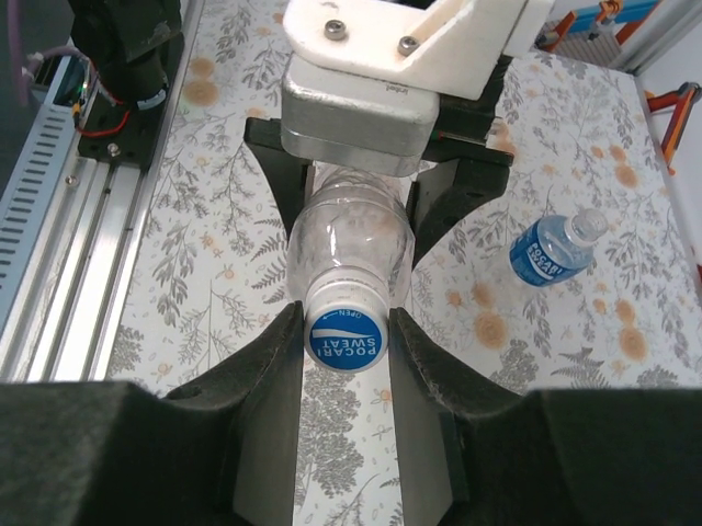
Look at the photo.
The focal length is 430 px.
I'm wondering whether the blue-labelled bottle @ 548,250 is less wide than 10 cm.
yep
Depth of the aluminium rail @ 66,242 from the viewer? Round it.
41 cm
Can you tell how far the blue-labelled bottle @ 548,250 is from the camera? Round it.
40 cm
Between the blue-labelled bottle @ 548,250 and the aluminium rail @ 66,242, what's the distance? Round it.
45 cm
